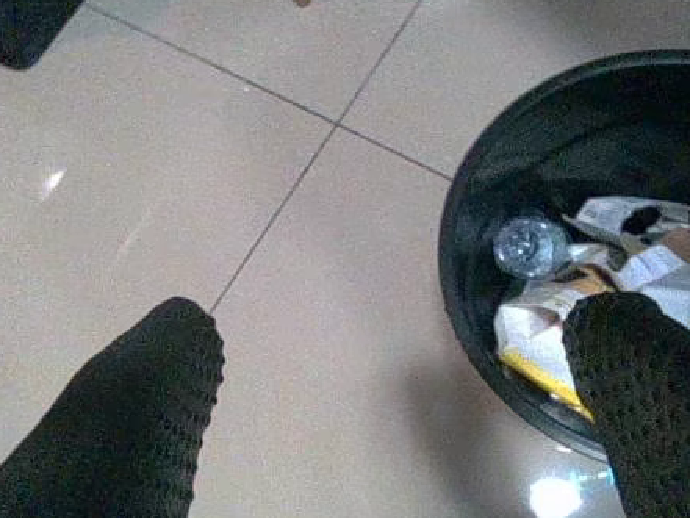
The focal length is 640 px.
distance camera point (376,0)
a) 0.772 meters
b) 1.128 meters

a

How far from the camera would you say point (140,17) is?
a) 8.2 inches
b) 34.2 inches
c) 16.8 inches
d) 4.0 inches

b

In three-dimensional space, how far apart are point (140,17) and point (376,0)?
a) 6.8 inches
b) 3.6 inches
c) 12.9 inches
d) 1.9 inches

c

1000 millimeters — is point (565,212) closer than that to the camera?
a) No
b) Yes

b

